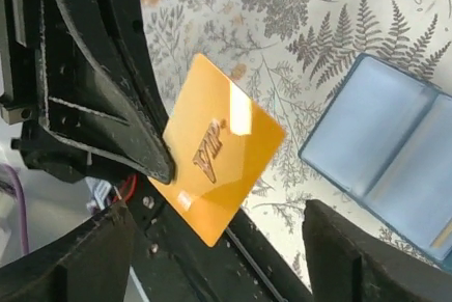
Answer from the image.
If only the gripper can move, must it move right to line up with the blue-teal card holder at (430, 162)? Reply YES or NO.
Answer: YES
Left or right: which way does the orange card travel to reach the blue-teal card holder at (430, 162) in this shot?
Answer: Right
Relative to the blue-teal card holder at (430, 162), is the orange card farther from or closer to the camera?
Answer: Closer
